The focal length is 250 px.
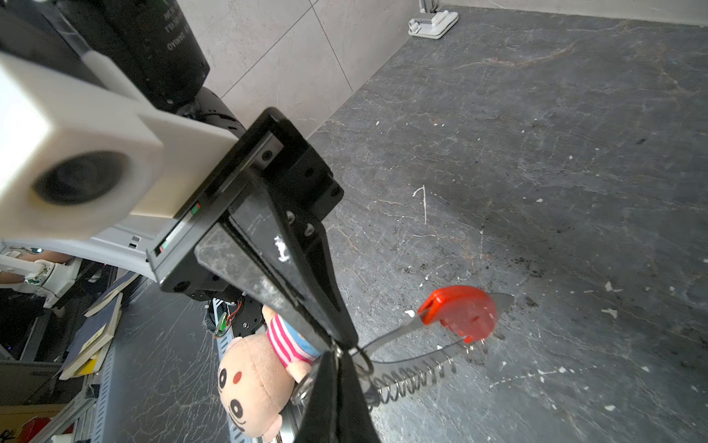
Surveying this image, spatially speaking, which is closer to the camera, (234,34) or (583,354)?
(583,354)

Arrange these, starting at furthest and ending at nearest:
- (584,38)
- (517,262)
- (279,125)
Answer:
1. (584,38)
2. (517,262)
3. (279,125)

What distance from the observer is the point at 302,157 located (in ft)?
0.453

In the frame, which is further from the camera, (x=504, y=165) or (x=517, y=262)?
(x=504, y=165)

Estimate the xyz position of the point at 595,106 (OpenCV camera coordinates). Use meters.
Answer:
(0.351, -0.147, 0.338)

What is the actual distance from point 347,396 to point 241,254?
0.070m

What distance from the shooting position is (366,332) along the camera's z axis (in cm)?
35.4

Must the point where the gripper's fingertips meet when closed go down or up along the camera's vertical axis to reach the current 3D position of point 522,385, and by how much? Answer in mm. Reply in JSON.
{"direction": "down", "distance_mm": 106}

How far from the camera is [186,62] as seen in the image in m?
0.140

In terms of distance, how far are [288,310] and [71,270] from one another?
4.630 ft

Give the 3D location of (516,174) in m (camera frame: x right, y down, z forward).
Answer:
(0.252, -0.063, 0.350)

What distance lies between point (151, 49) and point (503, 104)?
0.476 meters

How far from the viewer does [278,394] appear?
1.041ft

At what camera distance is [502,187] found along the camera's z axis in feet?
1.153

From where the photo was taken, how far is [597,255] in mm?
270

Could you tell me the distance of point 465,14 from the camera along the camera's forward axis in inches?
22.20

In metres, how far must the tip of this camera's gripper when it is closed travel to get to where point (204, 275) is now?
0.082

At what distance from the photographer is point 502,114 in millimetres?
402

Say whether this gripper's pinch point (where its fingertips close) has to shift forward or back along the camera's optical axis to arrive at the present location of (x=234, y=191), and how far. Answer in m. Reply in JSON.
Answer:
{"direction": "forward", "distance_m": 0.023}

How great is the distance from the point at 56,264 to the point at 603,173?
1625 mm

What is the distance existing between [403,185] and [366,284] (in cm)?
17.4

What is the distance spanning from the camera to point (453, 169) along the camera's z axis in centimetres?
40.3

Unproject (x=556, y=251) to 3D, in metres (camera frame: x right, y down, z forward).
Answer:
(0.254, 0.033, 0.289)

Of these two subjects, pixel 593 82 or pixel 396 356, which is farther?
pixel 593 82

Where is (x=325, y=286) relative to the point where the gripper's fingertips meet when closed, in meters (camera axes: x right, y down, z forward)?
(-0.006, -0.018, 0.038)

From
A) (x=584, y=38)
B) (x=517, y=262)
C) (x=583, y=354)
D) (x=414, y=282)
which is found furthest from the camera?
(x=584, y=38)

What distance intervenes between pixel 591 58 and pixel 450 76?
0.204 m
